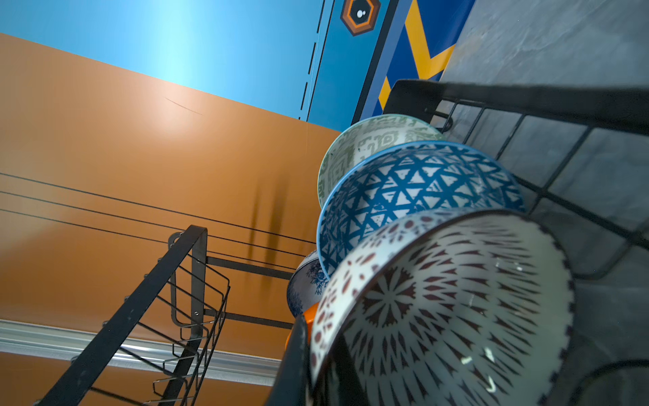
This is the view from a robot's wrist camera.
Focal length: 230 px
Input: The blue triangle bowl at (404,182) — depth (millimeters)?
Output: 138 millimetres
Input: Pixel (260,147) and the pale green bowl at (369,144): which one is nearer to the camera?
Output: The pale green bowl at (369,144)
Input: please estimate depth for the white lattice bowl at (456,299)
In millimeters, please.
Output: 122 millimetres
